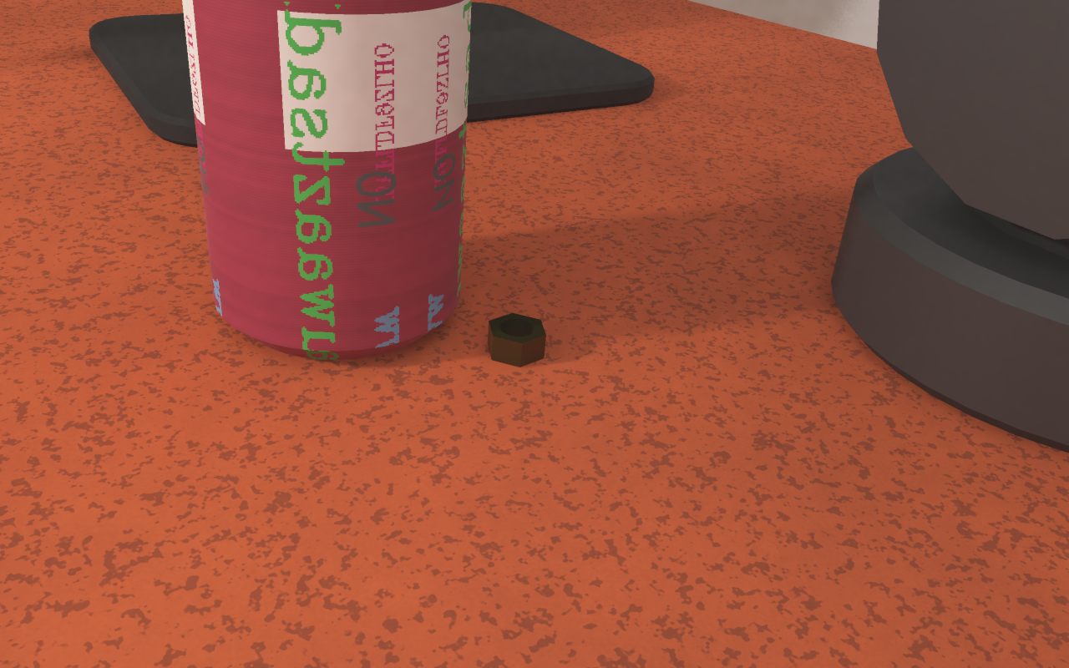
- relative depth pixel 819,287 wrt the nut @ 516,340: 5 cm.
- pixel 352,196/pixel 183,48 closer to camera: Pixel 352,196.
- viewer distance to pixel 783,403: 22 cm.
